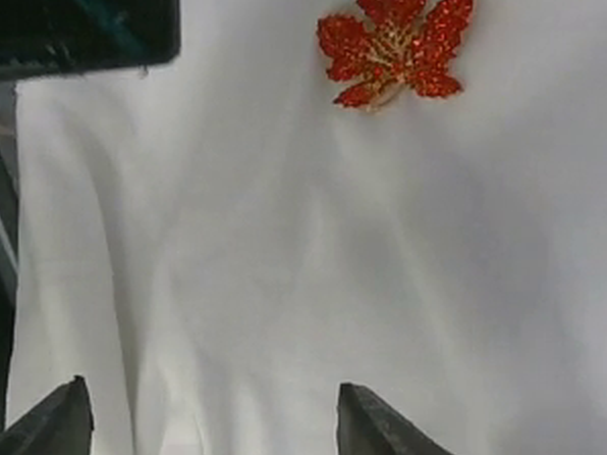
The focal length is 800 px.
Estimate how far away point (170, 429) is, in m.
0.242
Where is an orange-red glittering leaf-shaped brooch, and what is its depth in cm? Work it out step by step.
Location: (398, 47)
Endpoints: (321, 20), (460, 39)
Apparent size = √((460 - 321)² + (39 - 20)²) = 140 px
Physical size ≈ 4.2 cm
Distance from the camera = focal length · physical size / apparent size = 800 · 4.2 / 140 = 24.0 cm
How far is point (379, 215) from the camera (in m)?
0.219
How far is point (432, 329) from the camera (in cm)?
20.7
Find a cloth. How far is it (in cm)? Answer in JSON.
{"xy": [597, 262], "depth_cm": 19.6}
